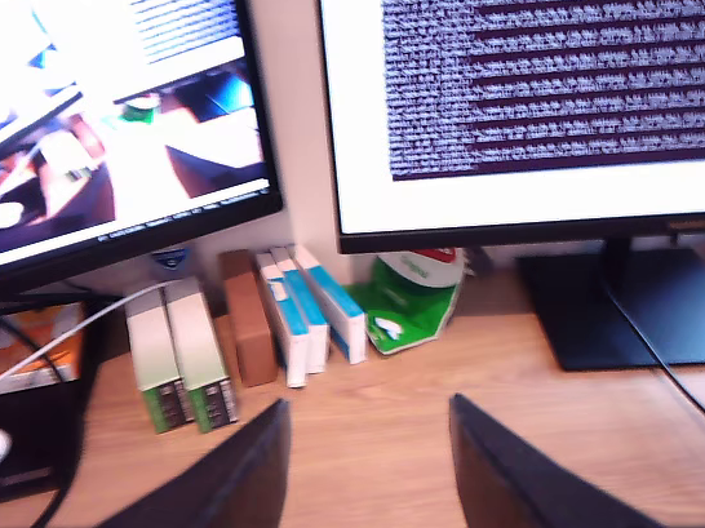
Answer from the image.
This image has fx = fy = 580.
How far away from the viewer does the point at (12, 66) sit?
0.381 m.
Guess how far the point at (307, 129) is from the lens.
0.546 m.
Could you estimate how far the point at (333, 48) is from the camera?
0.412 m.
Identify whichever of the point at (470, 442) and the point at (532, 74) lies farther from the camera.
The point at (532, 74).
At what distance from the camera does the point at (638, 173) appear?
0.447 m.
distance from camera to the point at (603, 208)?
0.460 m.
